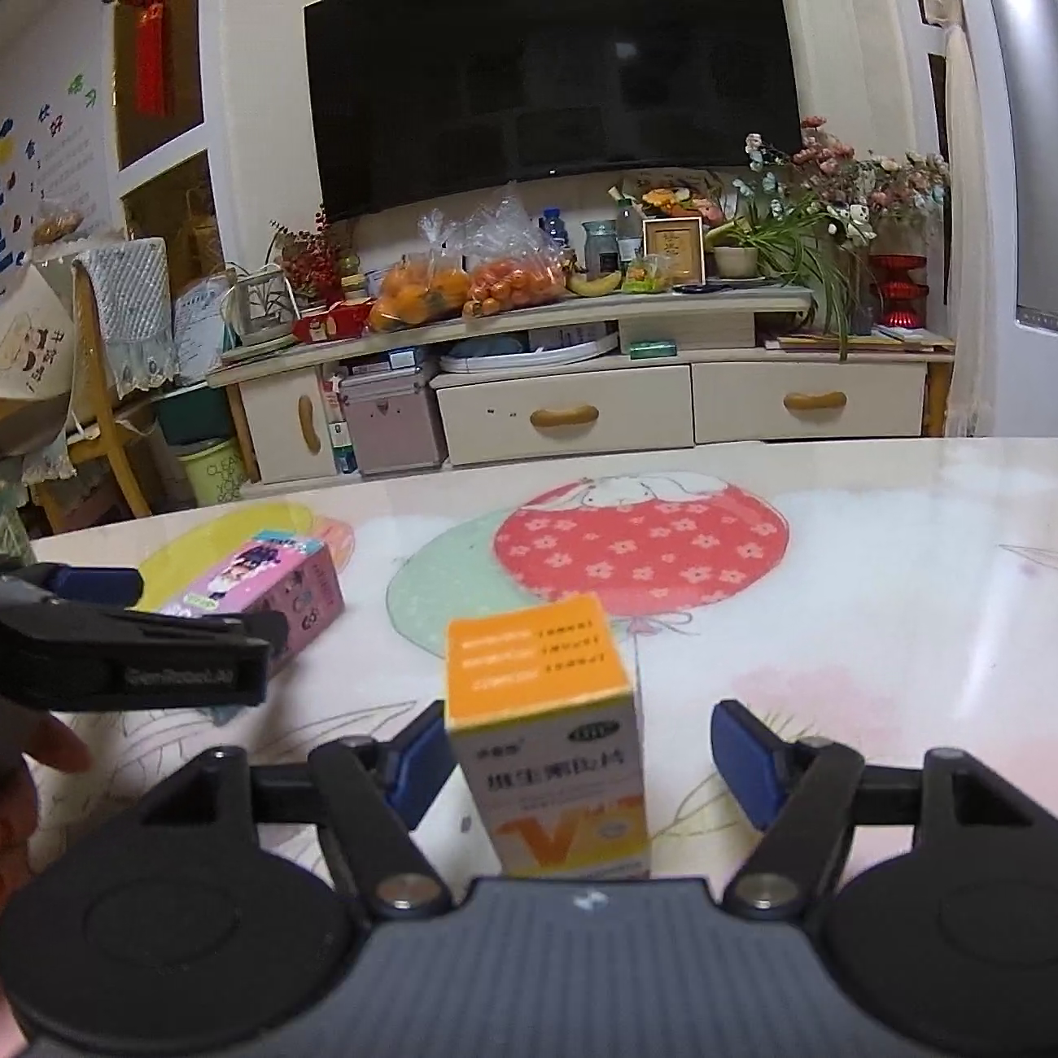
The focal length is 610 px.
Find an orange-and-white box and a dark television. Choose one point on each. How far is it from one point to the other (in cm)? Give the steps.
Orange-and-white box: at (548, 733), depth: about 10.0 cm
Dark television: at (553, 90), depth: about 102.9 cm
Offset in the image plane: about 108.7 cm
Depth offset = 102.9 - 10.0 = 92.9 cm
Distance = sqrt(offset in the image plane^2 + depth offset^2) = sqrt(108.7^2 + 92.9^2) = 143.0 cm
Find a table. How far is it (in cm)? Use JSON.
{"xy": [919, 611], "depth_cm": 20.2}
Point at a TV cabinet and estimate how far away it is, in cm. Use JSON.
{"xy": [577, 408], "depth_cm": 114.6}
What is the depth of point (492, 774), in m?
0.102
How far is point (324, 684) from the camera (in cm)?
20.6
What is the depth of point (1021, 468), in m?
0.292
